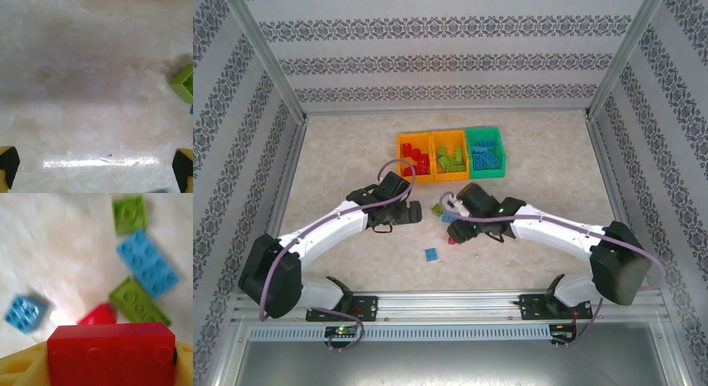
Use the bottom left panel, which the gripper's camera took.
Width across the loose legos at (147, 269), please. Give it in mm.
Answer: I'd say 32 mm.
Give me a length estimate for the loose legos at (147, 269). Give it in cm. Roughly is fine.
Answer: That's around 6 cm.
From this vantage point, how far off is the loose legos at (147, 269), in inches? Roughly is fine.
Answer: It's about 6 in away.
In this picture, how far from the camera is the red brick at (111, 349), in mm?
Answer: The red brick at (111, 349) sits about 71 mm away.
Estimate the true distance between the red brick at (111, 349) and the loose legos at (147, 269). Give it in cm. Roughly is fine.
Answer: My estimate is 10 cm.
